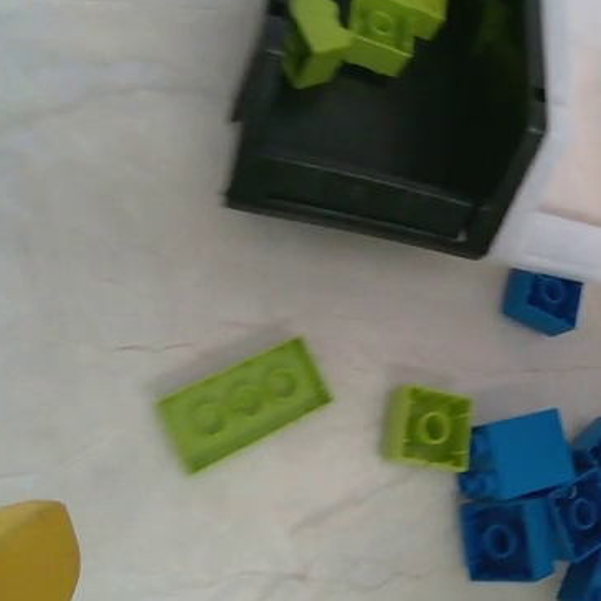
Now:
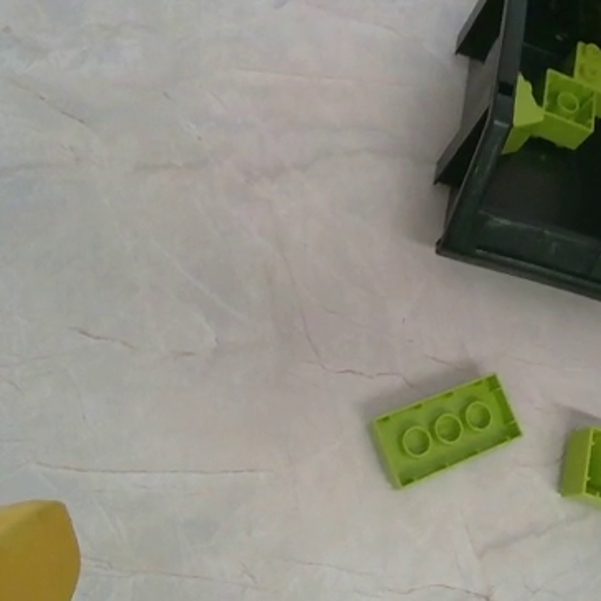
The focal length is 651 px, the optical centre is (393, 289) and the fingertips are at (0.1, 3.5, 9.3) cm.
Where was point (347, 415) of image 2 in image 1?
[129, 398]
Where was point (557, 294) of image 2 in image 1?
[369, 242]
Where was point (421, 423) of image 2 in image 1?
[215, 399]
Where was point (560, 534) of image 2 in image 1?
[383, 499]
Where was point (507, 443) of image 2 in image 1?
[318, 410]
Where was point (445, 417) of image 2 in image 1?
[243, 390]
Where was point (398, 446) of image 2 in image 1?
[189, 428]
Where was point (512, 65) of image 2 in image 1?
out of view
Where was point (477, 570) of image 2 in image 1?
[291, 549]
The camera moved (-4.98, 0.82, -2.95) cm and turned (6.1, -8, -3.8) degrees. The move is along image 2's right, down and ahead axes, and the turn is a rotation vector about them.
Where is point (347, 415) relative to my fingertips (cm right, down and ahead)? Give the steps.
Match in image 1: (129, 398)
Lens distortion: small
With the camera's turn undone = (129, 398) rotated by (-6.1, 8, 3.8) degrees = (217, 450)
Parallax in x = 217 - 347 = -130 px
Pixels from centre = 217 - 393 = -176 px
Depth = (focal length * move right - pixels from centre * move ahead) / parallax = (651 * (-4.98) - (-176) * (-2.95)) / (-130) = (-3241.98 - 519.2) / (-130) = -3761.18 / (-130) = 28.9 cm
Right of the camera = (x - centre x) * depth / focal length = (347 - 393) * 28.9 / 651 = -2.0 cm
Down from the camera = (y - centre y) * depth / focal length = (415 - 289) * 28.9 / 651 = 5.6 cm
Offset = (right, down, depth) - fingertips = (-2.0, 5.6, 28.9) - (0.1, 3.5, 9.3) = (-2.1, 2.1, 19.6) cm
Between the fingers? no
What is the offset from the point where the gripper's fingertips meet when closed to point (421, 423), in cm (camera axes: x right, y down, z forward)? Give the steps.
Match in image 1: (215, 399)
Lens distortion: small
With the camera's turn undone = (215, 399) rotated by (-6.1, 8, 3.8) degrees = (298, 459)
Parallax in x = 298 - 421 = -123 px
Pixels from centre = 298 - 393 = -95 px
Depth = (focal length * move right - pixels from centre * move ahead) / parallax = (651 * (-4.98) - (-95) * (-2.95)) / (-123) = (-3241.98 - 280.25) / (-123) = -3522.23 / (-123) = 28.6 cm
Right of the camera = (x - centre x) * depth / focal length = (421 - 393) * 28.6 / 651 = 1.2 cm
Down from the camera = (y - centre y) * depth / focal length = (423 - 289) * 28.6 / 651 = 5.9 cm
Offset = (right, down, depth) - fingertips = (1.2, 5.9, 28.6) - (0.1, 3.5, 9.3) = (1.1, 2.4, 19.3) cm
Between the fingers? no
